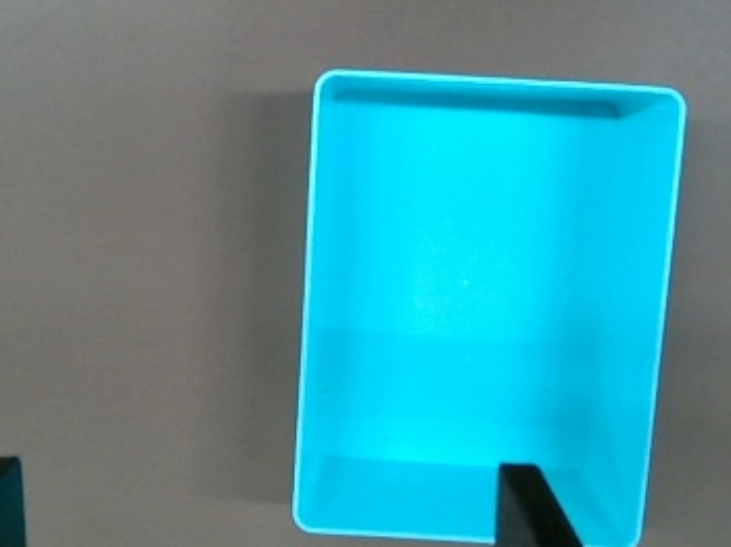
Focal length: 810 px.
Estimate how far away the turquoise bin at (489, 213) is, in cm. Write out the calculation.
True size: about 26.1 cm
Edge pixels: (305, 301), (662, 319)
Apparent size = sqrt((662 - 305)^2 + (319 - 301)^2) = 357 px
Distance = focal length * true size / apparent size = 810 * 26.1 / 357 = 59.2 cm
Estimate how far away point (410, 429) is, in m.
0.649
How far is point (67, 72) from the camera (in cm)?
63.1
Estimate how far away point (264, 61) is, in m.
0.625
